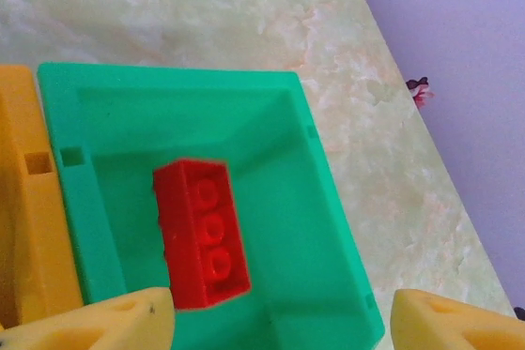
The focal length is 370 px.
the red lego length estimate: 2.8 inches
grip width for the red lego: 1.6 inches
distance camera to the red lego: 7.1 inches
